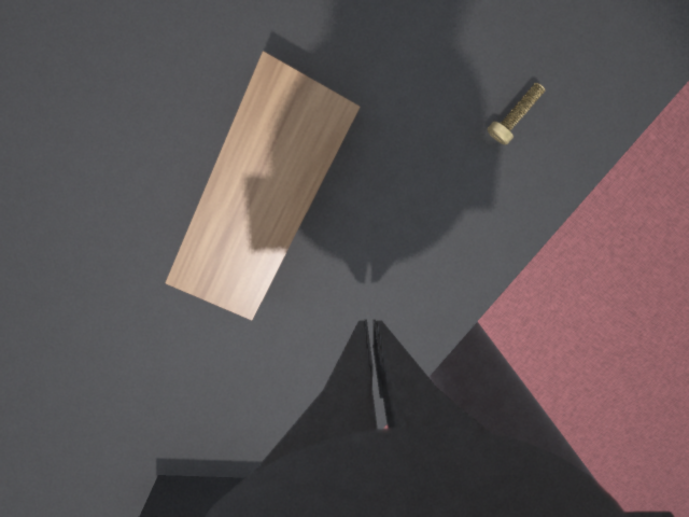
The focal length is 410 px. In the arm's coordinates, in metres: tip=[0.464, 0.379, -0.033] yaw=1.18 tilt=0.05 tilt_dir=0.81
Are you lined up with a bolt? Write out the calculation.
Bolt: at (515, 115)
Spot straight below the gripper: (362, 297)
Gap right in the image ~ 0.055 m
Gap up in the image ~ 0.074 m
Image right, in the arm's axes = (cos(yaw), sin(yaw)) = (cos(1.18), sin(1.18)) = (0.381, 0.925)
Image up, in the arm's axes = (-sin(yaw), cos(yaw)) = (-0.925, 0.381)
Move = gap right * image right + gap up * image up = 0.055 * (0.381, 0.925) + 0.074 * (-0.925, 0.381) = (-0.047, 0.079) m
New position = tip + move = (0.464, 0.379) + (-0.047, 0.079) = (0.417, 0.458) m
Distance to move = sqrt((-0.047)**2 + 0.079**2) = 0.092 m
Lined up (within 0.02 m)? 0.092 >= 0.02, so no
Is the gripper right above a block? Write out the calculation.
Block: at (261, 186)
Spot straight below the gripper: (362, 297)
Gap right in the image ~ -0.037 m
Gap up in the image ~ 0.052 m
Image right, in the arm's axes = (cos(yaw), sin(yaw)) = (cos(1.18), sin(1.18)) = (0.381, 0.925)
Image up, in the arm's axes = (-sin(yaw), cos(yaw)) = (-0.925, 0.381)
Move = gap right * image right + gap up * image up = -0.037 * (0.381, 0.925) + 0.052 * (-0.925, 0.381) = (-0.062, -0.014) m
New position = tip + move = (0.464, 0.379) + (-0.062, -0.014) = (0.402, 0.365) m
Distance to move = sqrt((-0.062)**2 + (-0.014)**2) = 0.064 m
Lined up (within 0.02 m)? 0.064 >= 0.02, so no
